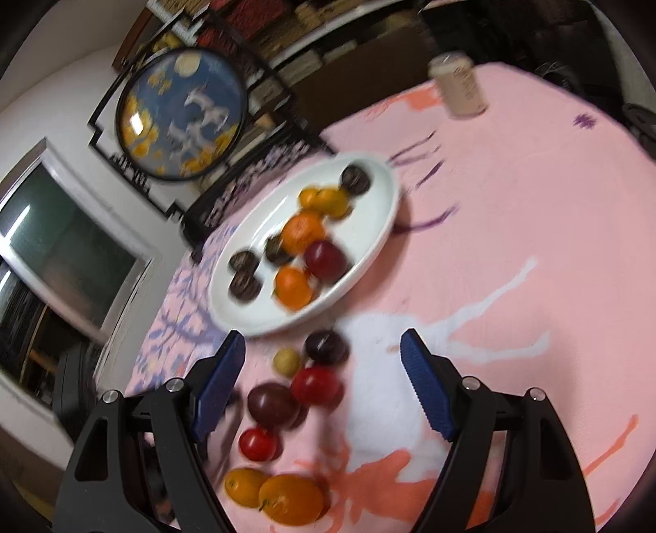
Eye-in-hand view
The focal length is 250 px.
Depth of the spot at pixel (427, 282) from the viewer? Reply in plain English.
It's 17.3 centimeters away.
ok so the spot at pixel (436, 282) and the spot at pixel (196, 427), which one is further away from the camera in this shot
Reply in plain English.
The spot at pixel (436, 282), it's more distant.
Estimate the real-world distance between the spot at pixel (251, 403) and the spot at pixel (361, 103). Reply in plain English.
I get 115.4 centimeters.
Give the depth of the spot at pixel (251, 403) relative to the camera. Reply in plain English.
It's about 15.3 centimeters away.
